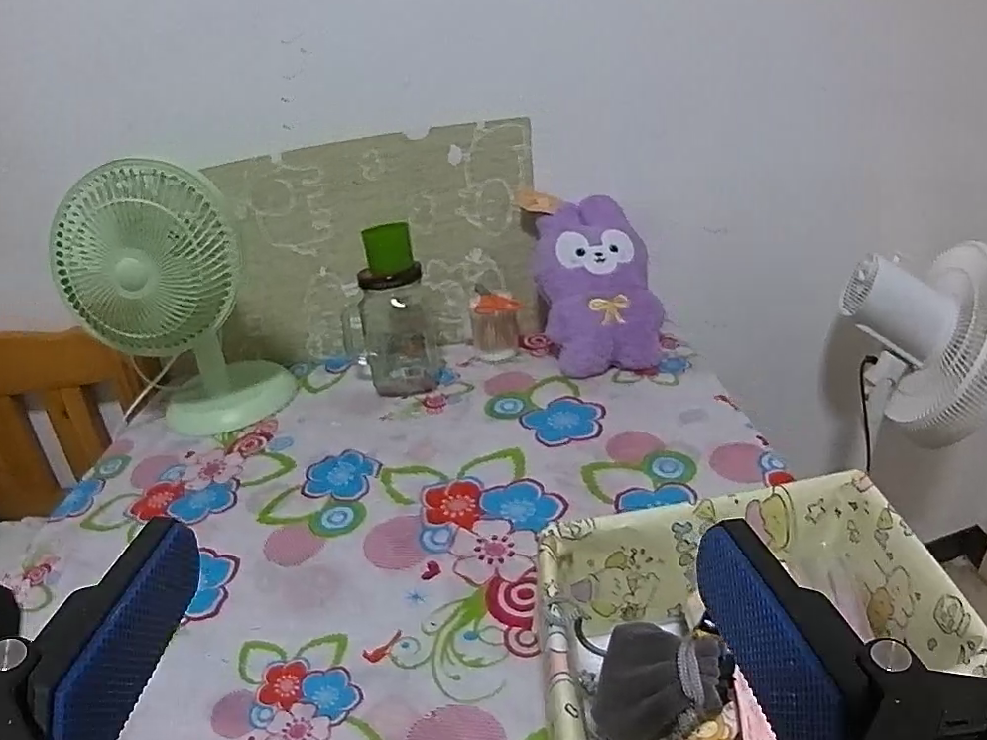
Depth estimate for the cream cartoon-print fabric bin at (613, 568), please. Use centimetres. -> 30.7
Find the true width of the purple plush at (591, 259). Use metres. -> 0.122
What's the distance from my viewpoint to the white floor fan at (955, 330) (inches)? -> 22.8
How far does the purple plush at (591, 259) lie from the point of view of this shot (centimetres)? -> 67.6
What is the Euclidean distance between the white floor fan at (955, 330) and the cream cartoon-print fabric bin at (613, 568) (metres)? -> 0.638
